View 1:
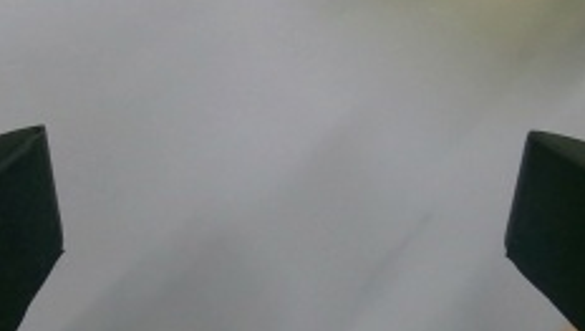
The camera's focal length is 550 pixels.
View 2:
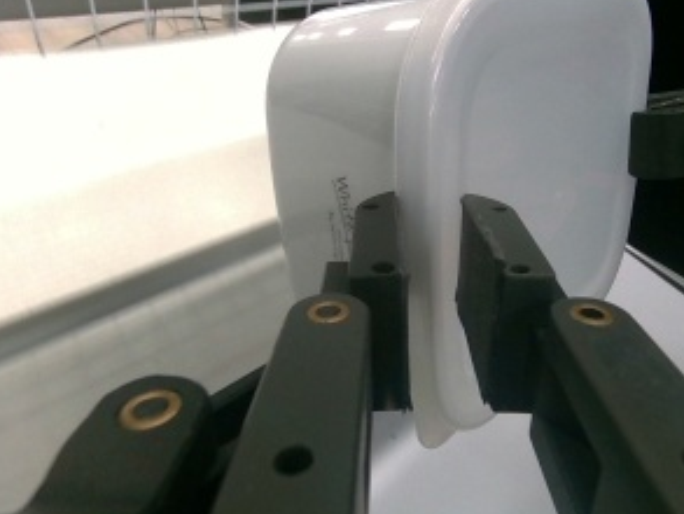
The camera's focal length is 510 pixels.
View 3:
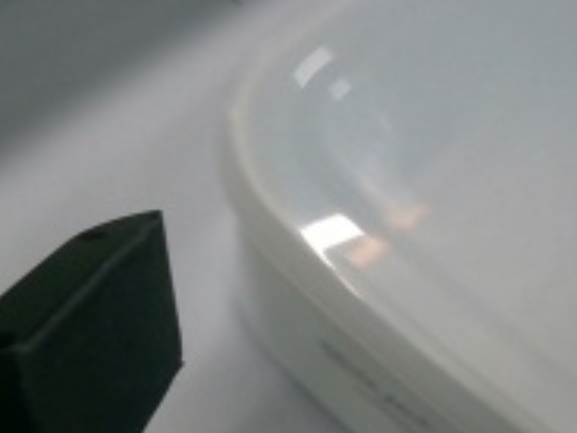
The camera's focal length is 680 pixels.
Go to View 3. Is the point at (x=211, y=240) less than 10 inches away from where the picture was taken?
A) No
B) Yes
B
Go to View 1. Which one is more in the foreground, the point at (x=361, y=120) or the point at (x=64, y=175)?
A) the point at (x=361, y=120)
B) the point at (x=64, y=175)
B
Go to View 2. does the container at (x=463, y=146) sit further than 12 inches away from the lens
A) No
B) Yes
A
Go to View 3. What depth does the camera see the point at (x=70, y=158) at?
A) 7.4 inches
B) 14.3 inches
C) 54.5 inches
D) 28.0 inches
A
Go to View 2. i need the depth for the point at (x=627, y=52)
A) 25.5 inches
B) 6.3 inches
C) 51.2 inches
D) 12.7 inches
B
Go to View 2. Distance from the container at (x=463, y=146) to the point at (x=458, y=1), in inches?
1.3 inches
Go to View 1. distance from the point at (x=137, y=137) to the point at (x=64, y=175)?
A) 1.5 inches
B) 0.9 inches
B
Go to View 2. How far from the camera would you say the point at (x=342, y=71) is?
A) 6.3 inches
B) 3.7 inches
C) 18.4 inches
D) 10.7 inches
A
